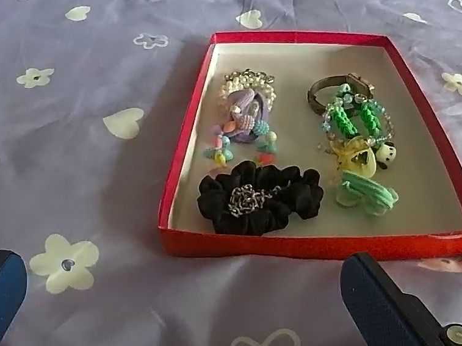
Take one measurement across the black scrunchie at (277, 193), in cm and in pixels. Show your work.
Actual size ≈ 8.1 cm
Opposite edges: (199, 196), (321, 200)
Apparent size = sqrt((321 - 199)^2 + (200 - 196)^2) = 122 px
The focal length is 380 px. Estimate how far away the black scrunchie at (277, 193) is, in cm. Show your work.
Depth = focal length * actual size / apparent size = 380 * 8.1 / 122 = 25.2 cm
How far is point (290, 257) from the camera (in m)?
0.21
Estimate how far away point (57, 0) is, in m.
0.53
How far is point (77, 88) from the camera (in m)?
0.38
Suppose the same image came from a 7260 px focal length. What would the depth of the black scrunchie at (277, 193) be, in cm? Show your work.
Depth = focal length * actual size / apparent size = 7260 * 8.1 / 122 = 482.0 cm
